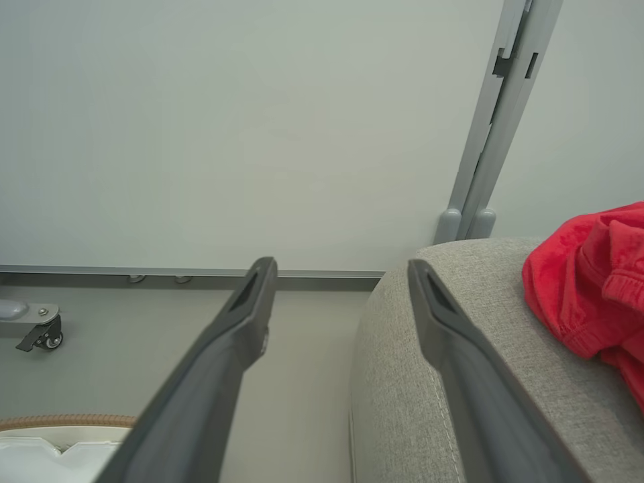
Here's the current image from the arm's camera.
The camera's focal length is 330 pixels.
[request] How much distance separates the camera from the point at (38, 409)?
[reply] The point at (38, 409) lies at roughly 51.5 cm from the camera.
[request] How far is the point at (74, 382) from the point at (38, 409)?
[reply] The point at (74, 382) and the point at (38, 409) sit about 5.9 cm from each other.
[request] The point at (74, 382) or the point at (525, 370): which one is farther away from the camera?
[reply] Of the point at (74, 382) and the point at (525, 370), the camera is farther from the point at (74, 382).
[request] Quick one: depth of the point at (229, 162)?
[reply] As far as I can tell, the point at (229, 162) is 54.6 cm from the camera.
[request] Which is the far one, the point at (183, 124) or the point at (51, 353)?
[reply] Ranking the point at (183, 124) and the point at (51, 353) by depth, the farther comes out as the point at (51, 353).
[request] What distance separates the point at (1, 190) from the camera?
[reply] The camera sees the point at (1, 190) at a depth of 57.0 cm.
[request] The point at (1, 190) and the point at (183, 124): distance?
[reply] The Euclidean distance from the point at (1, 190) to the point at (183, 124) measures 36.9 cm.
